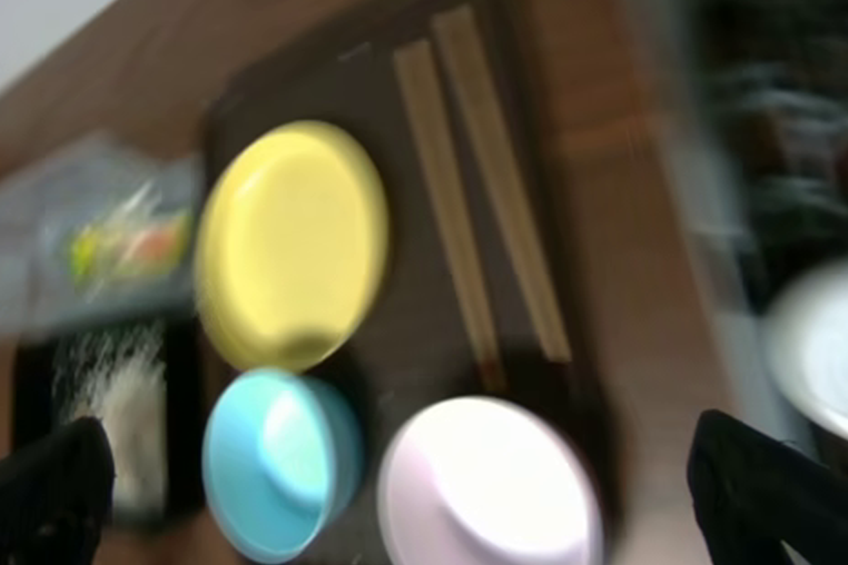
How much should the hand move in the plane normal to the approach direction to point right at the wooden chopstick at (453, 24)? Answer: The alignment correction needed for the wooden chopstick at (453, 24) in the tool frame is 1.6 inches right and 1.8 inches up.
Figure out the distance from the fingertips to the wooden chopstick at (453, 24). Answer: roughly 13.9 inches
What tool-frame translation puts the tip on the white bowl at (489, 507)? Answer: Should be 2.2 inches right, 8.1 inches down and 6.9 inches forward.
